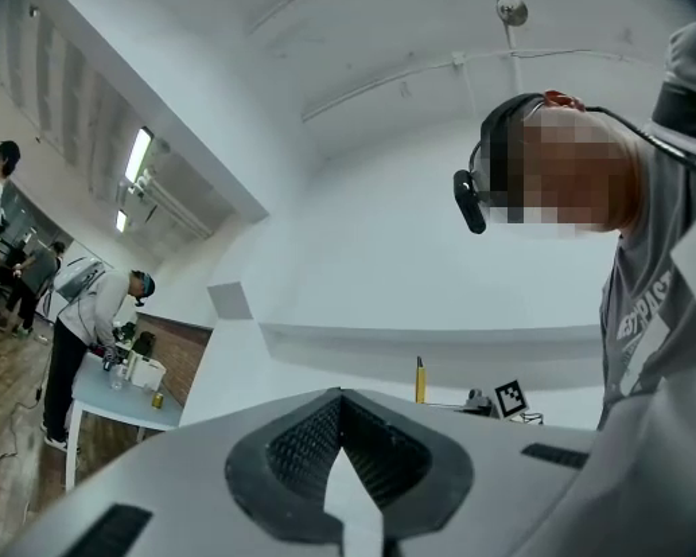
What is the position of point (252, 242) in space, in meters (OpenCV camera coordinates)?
(-0.544, -0.208, 1.083)

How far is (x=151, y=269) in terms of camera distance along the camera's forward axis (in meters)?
4.052

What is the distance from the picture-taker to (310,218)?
4.173 feet

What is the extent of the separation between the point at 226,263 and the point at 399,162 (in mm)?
1242

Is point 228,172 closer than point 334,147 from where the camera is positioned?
Yes

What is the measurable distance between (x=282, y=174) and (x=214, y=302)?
0.972 meters

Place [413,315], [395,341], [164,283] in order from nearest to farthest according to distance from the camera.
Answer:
1. [413,315]
2. [395,341]
3. [164,283]

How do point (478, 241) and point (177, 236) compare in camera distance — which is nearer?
point (478, 241)

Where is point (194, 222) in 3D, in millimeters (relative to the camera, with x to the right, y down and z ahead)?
(-2255, -852, 2511)

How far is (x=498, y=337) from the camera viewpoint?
1.688ft

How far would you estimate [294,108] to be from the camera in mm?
1382

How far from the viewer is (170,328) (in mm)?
2053

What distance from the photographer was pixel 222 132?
0.893m

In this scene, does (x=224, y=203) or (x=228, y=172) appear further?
(x=224, y=203)

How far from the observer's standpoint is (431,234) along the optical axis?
76.4 centimetres

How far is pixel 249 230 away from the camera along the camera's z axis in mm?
1213

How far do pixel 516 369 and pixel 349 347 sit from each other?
2.022ft

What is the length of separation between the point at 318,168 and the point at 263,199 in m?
0.757

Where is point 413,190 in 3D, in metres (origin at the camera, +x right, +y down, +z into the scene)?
(0.334, -0.447, 0.965)

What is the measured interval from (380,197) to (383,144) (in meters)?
0.736

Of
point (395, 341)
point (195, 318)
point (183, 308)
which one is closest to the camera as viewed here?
point (395, 341)

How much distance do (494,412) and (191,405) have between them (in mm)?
1395

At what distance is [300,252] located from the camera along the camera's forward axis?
111.7 cm
